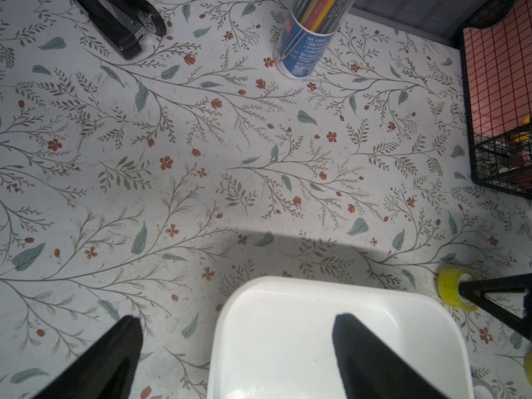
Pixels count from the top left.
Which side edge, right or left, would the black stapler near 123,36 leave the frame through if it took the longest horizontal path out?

right

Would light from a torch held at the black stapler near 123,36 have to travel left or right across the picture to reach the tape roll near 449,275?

right

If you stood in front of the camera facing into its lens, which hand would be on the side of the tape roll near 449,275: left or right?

left

